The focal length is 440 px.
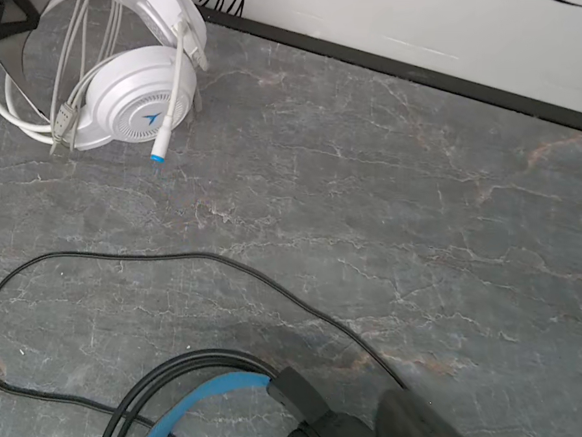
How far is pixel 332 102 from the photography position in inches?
19.82

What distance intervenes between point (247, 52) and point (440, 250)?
0.926 feet

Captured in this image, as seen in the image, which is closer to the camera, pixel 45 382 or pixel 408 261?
pixel 45 382

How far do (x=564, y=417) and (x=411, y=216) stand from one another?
0.572ft

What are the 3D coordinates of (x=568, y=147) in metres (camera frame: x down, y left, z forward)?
(-0.071, -0.263, 0.520)

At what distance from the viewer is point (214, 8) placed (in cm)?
56.4

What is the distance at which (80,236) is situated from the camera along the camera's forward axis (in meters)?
0.401

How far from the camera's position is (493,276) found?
45.6cm

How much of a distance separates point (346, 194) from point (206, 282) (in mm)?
163

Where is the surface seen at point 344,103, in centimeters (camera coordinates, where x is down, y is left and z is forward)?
(-12.1, -5.4, 50.6)

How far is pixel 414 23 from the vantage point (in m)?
0.517

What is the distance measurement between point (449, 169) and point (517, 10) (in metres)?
0.157

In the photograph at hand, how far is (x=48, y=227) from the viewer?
39.9 cm

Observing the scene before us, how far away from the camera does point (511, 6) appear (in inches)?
18.89

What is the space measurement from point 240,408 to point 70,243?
0.209 metres

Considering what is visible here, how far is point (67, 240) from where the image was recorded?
0.397 m

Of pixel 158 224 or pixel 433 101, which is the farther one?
pixel 433 101

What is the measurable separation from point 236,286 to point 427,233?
0.185 metres

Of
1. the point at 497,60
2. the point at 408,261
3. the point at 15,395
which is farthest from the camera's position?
the point at 497,60

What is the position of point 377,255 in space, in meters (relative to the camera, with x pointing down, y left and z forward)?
(0.029, -0.072, 0.446)

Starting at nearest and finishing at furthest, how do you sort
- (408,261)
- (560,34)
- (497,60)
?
1. (408,261)
2. (560,34)
3. (497,60)

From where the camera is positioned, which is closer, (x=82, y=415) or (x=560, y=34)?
(x=82, y=415)

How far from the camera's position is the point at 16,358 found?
354 millimetres
